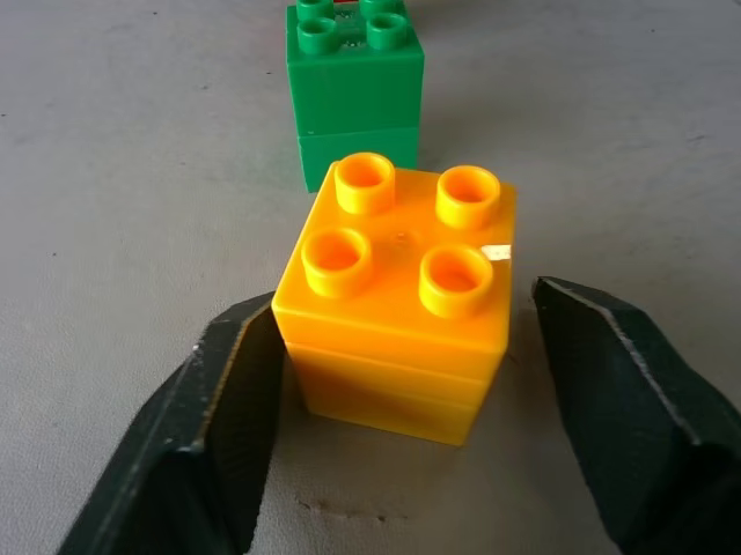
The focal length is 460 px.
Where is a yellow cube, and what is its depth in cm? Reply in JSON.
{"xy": [401, 308], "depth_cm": 6.9}
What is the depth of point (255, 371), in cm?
7.7
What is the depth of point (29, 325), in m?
0.105
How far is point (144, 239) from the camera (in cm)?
12.0
